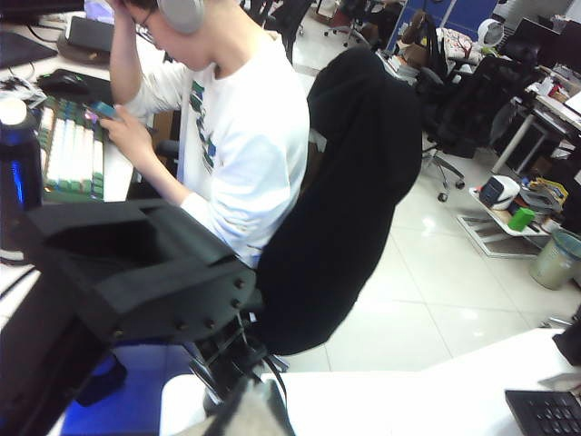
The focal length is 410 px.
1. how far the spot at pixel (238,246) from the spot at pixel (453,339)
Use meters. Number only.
1.51
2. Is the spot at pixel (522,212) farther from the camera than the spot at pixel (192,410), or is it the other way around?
spot at pixel (522,212)
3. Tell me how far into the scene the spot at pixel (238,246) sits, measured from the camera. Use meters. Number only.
0.98
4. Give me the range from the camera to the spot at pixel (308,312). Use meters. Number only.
1.02
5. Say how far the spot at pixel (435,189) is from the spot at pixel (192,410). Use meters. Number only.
3.10
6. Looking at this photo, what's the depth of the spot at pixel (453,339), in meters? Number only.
2.06
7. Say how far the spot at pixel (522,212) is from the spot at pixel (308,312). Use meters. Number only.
2.05
